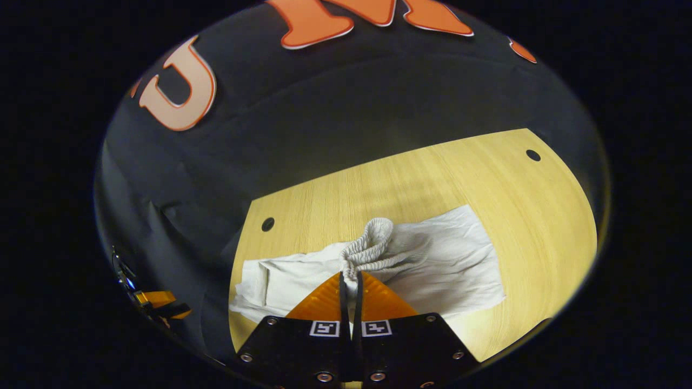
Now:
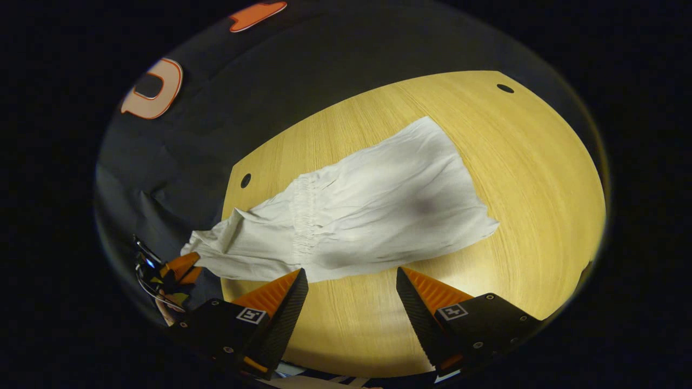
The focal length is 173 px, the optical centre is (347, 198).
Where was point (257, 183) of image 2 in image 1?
[282, 231]
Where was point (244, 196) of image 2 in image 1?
[265, 240]
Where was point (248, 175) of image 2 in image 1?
[271, 219]
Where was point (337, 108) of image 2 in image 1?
[373, 165]
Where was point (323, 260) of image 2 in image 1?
hidden
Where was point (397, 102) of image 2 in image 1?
[435, 170]
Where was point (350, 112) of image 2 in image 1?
[387, 173]
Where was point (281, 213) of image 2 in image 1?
[314, 273]
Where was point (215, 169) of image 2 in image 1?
[234, 203]
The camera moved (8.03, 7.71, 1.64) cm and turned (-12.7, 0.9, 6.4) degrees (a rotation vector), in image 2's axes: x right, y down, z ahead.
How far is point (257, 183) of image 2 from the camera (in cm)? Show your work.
Match in image 1: (282, 231)
Lens distortion: too large to triangulate
Estimated depth ≈ 48.2 cm
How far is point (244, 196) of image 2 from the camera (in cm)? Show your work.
Match in image 1: (265, 240)
Lens distortion: too large to triangulate
Estimated depth ≈ 49.5 cm
